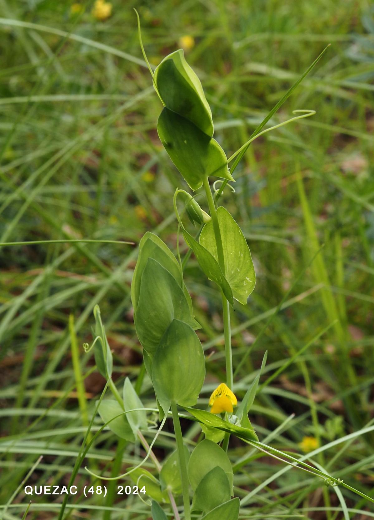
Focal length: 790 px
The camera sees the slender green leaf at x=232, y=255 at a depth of 23.8 cm.
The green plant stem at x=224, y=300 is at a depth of 23.4 cm.
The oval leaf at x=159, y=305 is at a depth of 22.1 cm.
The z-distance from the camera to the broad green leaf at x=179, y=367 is 22.5 cm.
